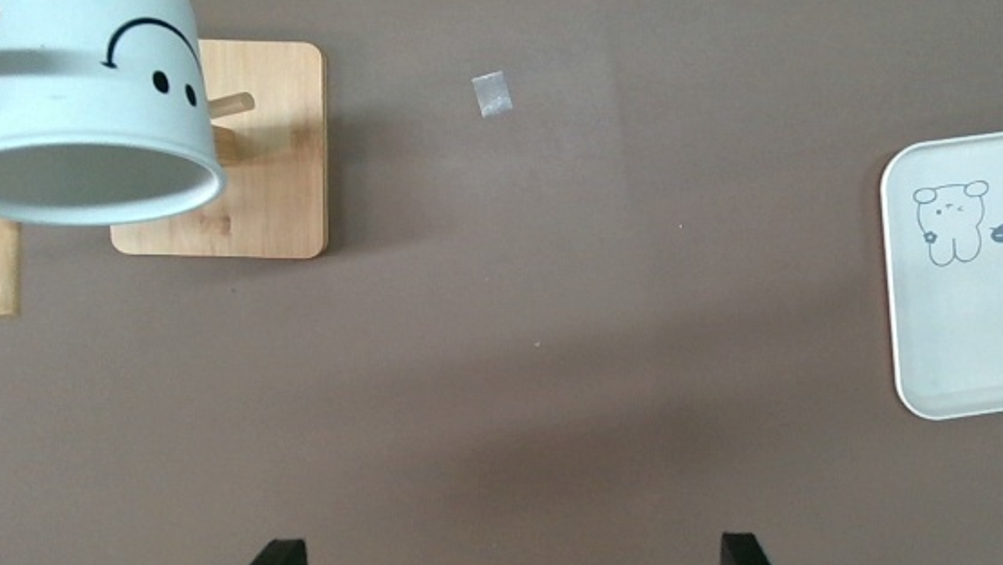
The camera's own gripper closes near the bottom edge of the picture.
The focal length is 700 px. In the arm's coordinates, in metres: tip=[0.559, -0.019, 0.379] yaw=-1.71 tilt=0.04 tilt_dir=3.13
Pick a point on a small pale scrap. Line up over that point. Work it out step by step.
Small pale scrap: at (491, 89)
Spot straight below the gripper: (547, 304)
Offset right in the picture ≈ -0.038 m
Offset up in the picture ≈ 0.164 m
Picture right, in the arm's axes = (cos(yaw), sin(yaw)) = (cos(-1.71), sin(-1.71)) = (-0.139, -0.990)
Picture up, in the arm's axes = (-sin(yaw), cos(yaw)) = (0.990, -0.139)
Move = offset right × picture right + offset up × picture up = -0.038 × (-0.139, -0.990) + 0.164 × (0.990, -0.139) = (0.168, 0.015) m
Target = tip + move = (0.559, -0.019) + (0.168, 0.015) = (0.727, -0.004) m
Distance to move = √(0.168² + 0.015²) = 0.169 m
Lined up already (within 0.02 m)? 0.169 ≥ 0.02, so no
